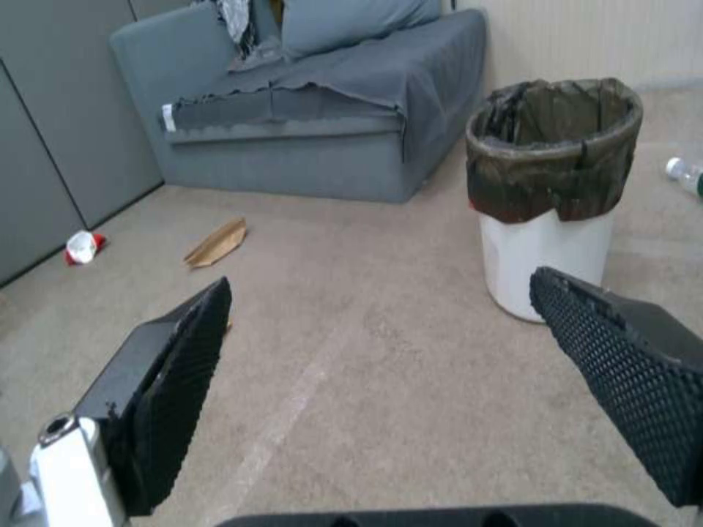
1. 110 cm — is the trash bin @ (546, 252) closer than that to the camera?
yep
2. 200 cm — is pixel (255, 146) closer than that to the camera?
yep
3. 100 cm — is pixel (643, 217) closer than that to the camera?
yep
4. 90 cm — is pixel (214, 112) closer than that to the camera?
nope
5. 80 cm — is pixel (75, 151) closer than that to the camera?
nope
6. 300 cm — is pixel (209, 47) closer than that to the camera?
yep
